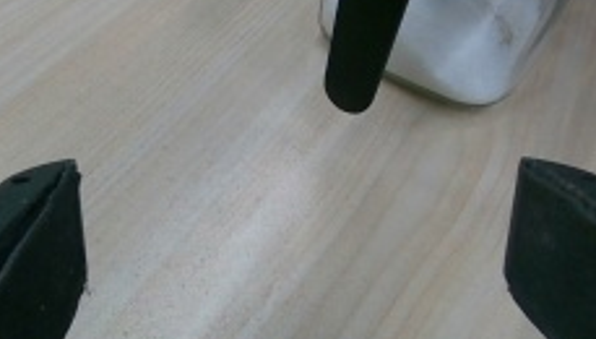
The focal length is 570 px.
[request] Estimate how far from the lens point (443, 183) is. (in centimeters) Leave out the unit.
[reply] 17.6
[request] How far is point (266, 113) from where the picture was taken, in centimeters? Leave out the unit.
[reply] 18.7
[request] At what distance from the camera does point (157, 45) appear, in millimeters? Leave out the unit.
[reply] 202
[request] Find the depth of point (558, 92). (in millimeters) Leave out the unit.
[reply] 202
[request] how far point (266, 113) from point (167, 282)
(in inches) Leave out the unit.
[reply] 2.6
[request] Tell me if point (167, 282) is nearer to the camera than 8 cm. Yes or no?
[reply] no
